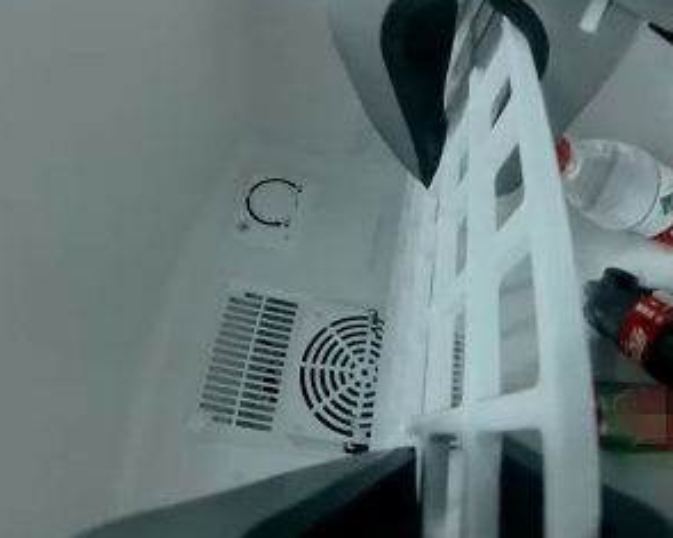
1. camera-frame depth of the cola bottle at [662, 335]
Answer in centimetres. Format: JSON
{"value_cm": 16.6}
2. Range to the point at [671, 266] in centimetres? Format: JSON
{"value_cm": 20.3}
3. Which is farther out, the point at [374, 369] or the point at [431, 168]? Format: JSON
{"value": "point at [374, 369]"}
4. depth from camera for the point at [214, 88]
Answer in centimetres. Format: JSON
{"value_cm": 20.7}
